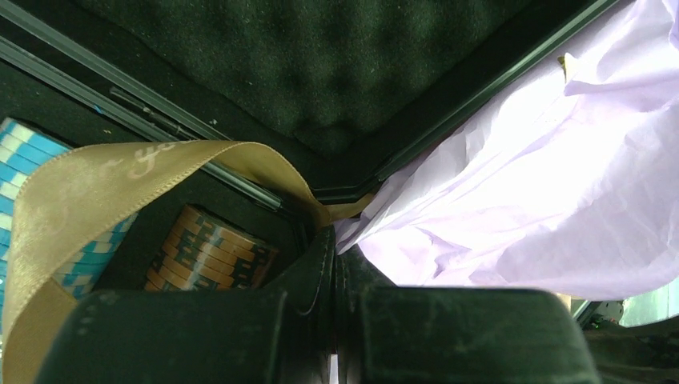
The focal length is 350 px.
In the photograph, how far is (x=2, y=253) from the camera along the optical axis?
0.082 meters

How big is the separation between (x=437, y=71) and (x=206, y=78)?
0.083 metres

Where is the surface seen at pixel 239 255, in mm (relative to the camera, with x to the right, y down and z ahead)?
(-33, 21, 114)

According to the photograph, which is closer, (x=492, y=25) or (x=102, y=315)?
(x=102, y=315)

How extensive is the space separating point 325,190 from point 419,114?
0.047m

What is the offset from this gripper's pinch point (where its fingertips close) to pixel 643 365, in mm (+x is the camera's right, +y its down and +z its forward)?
(237, 114, 114)

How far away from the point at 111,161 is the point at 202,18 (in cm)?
5.4

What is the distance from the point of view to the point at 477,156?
0.137 meters

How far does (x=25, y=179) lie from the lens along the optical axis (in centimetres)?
8.4

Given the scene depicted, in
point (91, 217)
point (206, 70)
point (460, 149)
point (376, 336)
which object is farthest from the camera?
point (460, 149)

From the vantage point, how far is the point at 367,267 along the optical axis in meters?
0.098

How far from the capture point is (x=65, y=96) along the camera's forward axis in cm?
9.7

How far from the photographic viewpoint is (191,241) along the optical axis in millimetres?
111

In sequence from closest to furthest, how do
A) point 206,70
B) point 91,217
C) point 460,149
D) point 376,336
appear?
point 376,336 < point 91,217 < point 206,70 < point 460,149

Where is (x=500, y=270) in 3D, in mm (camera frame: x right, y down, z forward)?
(94, 45, 201)

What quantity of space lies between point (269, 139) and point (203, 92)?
2.9 centimetres

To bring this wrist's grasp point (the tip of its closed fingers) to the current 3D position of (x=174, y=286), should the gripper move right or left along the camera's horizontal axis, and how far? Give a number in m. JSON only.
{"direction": "left", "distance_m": 0.049}

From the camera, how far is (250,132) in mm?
129

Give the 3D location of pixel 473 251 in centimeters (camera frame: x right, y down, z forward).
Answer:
(7.4, 3.3, 19.1)

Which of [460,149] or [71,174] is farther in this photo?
[460,149]

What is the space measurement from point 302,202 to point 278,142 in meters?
0.026

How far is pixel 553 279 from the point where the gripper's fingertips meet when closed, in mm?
146

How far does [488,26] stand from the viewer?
11.9cm

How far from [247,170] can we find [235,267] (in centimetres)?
3.5

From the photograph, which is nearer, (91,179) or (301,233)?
(91,179)

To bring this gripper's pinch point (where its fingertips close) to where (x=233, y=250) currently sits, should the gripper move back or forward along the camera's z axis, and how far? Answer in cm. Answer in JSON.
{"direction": "back", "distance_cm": 3.6}

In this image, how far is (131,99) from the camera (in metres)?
0.104
